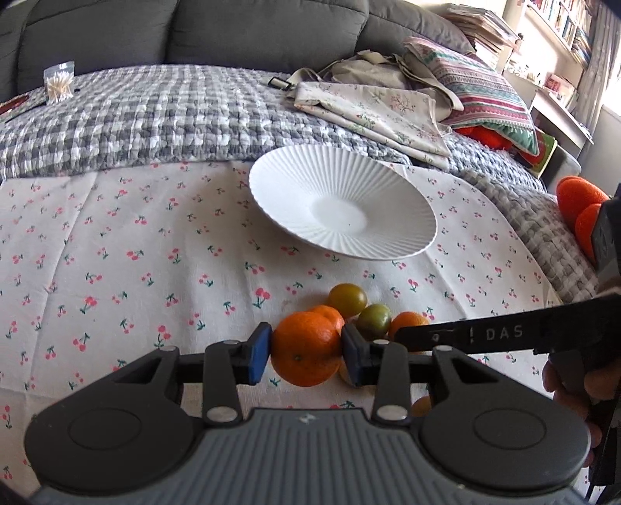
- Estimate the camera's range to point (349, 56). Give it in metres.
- 0.73 metres
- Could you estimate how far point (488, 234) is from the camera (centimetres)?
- 37 centimetres
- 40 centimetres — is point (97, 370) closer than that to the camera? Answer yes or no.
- yes
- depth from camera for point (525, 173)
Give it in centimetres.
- 63 centimetres
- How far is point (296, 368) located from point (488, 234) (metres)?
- 0.37 metres
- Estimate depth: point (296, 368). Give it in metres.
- 0.13 metres
